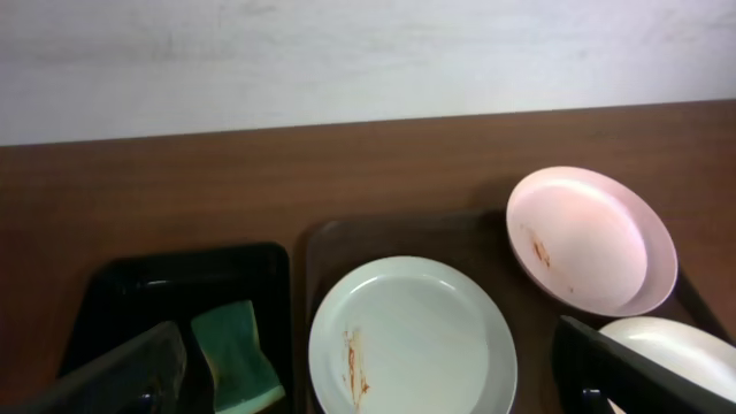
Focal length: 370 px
What's the depth of pixel column 588, row 75 in this frame in metres? Roughly is fine. Answer in a sentence.
Pixel column 588, row 75 sits about 0.57 metres away.

I wonder if pixel column 421, row 392 is further away from the camera than pixel column 684, row 261. Return a boolean.
False

Pixel column 84, row 197 closer than pixel column 644, row 96? Return a boolean.
True

What depth would a depth sensor at the camera report for pixel column 214, row 18 in metres? Roughly is fine. Answer in a sentence.
It's 0.43 metres away.

need distance pixel column 588, row 75 to pixel column 421, row 392
[metres] Roughly is fine. Answer in a sentence.
They're about 0.53 metres apart.

Can you estimate how far pixel column 644, row 96 is from pixel column 84, row 197 in metres? Roughly is fine. Answer in a sentence.
They're about 0.86 metres apart.

What depth would a depth sensor at the camera report for pixel column 58, row 190 in metres? Roughly is fine. Answer in a sentence.
The camera is 0.47 metres from pixel column 58, row 190.

